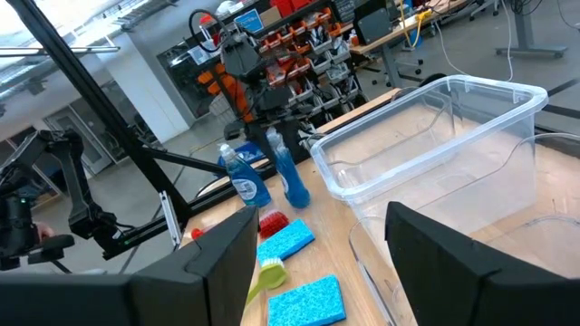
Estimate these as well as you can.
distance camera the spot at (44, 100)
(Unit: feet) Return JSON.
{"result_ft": 15.0}
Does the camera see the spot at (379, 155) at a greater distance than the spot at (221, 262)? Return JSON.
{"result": true}
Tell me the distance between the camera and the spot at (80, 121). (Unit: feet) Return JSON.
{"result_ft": 15.7}
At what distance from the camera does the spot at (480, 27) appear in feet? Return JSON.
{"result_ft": 11.7}
